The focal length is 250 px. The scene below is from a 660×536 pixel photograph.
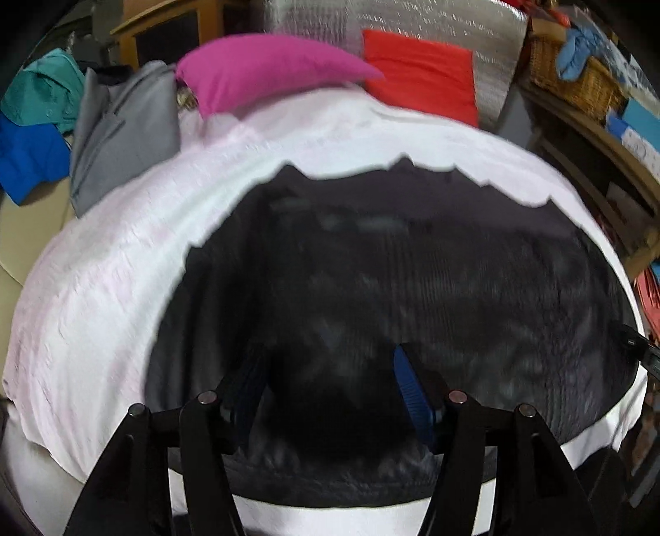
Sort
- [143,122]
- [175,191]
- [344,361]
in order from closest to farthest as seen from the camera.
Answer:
[344,361]
[175,191]
[143,122]

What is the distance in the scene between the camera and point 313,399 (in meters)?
0.114

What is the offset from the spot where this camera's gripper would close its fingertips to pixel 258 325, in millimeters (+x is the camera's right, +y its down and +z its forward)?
(-40, -10, 7)

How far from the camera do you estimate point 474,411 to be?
0.063 metres

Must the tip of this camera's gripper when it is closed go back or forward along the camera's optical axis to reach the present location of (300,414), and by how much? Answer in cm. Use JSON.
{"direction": "back", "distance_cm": 2.1}

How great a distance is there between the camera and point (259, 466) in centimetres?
9.4

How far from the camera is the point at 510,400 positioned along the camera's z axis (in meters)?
0.102

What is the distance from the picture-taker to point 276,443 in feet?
0.332

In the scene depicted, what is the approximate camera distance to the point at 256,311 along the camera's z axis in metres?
0.142

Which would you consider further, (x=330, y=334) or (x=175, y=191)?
(x=175, y=191)

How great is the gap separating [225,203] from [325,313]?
0.701ft

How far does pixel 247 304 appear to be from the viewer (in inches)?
5.56

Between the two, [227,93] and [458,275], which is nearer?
[458,275]

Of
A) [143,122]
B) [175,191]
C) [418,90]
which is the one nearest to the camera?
[175,191]

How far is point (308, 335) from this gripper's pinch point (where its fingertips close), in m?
0.013

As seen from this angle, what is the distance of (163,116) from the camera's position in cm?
37.4

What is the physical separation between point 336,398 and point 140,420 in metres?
0.088

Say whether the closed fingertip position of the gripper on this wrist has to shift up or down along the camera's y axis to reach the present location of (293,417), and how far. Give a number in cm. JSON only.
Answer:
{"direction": "down", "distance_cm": 3.1}

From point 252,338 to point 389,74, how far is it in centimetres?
86.2

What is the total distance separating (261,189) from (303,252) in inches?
3.19

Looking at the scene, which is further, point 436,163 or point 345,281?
point 436,163

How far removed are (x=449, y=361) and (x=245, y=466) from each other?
0.119m

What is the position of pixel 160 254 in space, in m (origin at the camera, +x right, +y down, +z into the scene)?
(-0.183, -0.030, 0.227)

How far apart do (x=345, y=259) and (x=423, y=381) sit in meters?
0.099

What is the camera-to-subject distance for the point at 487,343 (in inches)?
4.85

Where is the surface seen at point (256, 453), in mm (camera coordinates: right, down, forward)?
(-35, 83, 98)

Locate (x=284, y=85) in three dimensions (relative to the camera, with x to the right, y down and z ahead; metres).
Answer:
(-0.089, -0.386, 0.377)
